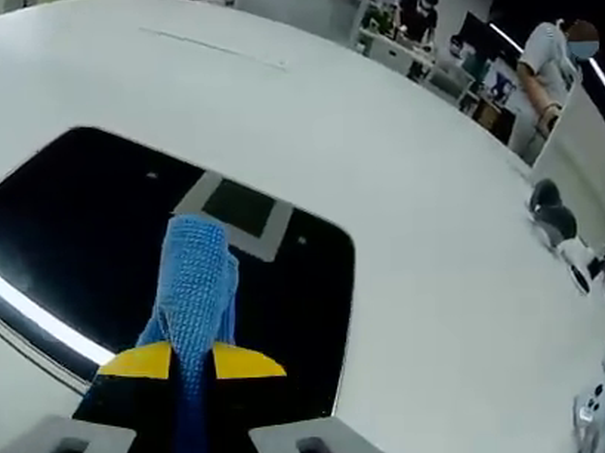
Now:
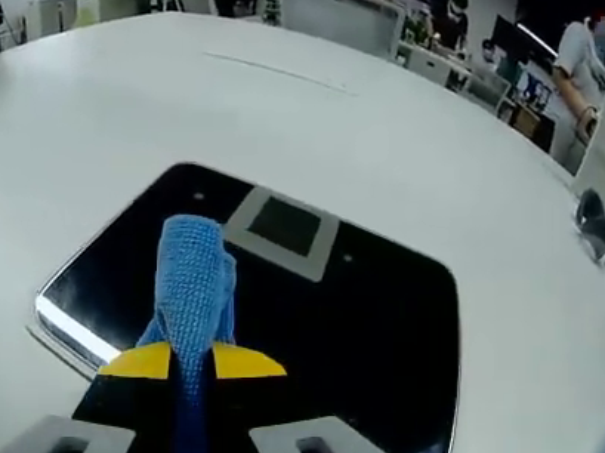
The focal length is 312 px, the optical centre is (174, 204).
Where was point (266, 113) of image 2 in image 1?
[189, 85]
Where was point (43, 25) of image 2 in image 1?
[6, 3]
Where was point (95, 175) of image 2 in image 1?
[15, 139]
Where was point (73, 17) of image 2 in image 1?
out of view
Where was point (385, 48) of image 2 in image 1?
[344, 34]
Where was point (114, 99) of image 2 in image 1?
[47, 73]
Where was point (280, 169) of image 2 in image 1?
[186, 133]
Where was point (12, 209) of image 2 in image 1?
out of view
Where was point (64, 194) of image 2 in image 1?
out of view
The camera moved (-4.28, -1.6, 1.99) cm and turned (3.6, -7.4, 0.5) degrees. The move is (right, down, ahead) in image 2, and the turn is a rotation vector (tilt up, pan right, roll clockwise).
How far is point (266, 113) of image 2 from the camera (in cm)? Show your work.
Same point in image 1: (189, 85)
Lens distortion: too large to triangulate
Depth ≈ 33.1 cm
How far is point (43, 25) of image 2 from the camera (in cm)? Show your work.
Same point in image 1: (6, 3)
Lens distortion: too large to triangulate
Depth ≈ 382.2 cm
